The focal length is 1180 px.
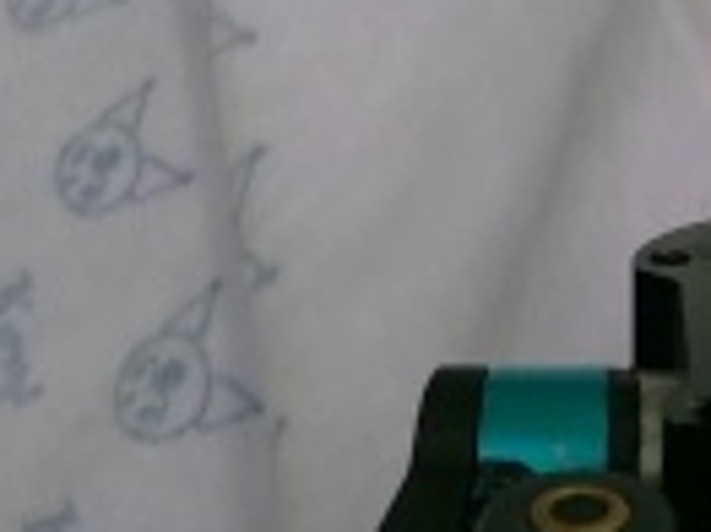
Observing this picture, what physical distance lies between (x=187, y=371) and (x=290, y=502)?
0.035 m

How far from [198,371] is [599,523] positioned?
14.3 centimetres

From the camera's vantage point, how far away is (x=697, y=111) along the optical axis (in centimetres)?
18.8

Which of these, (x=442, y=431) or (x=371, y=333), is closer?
(x=442, y=431)

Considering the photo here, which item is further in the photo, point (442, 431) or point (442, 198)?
point (442, 198)

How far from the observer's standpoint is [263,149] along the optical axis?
21.5 cm

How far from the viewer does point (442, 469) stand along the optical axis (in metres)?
0.085

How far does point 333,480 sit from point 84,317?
0.064 meters

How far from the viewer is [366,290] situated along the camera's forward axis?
0.641 ft

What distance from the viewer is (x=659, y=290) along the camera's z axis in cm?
10.5

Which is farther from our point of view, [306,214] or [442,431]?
[306,214]

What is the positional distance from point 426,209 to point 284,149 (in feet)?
0.096

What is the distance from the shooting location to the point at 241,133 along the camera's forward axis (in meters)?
0.219

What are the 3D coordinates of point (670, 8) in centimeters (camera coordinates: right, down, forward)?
(5.5, -4.5, 20.0)

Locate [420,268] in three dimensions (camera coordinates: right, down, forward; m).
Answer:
(0.011, 0.000, 0.195)

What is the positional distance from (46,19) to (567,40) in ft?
0.383

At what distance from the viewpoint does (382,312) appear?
0.193 m

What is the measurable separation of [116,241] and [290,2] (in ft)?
0.179

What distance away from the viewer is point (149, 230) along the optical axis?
0.226 m

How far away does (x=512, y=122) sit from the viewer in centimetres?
20.3

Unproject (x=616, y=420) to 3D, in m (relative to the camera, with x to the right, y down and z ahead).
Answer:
(0.019, 0.011, 0.085)
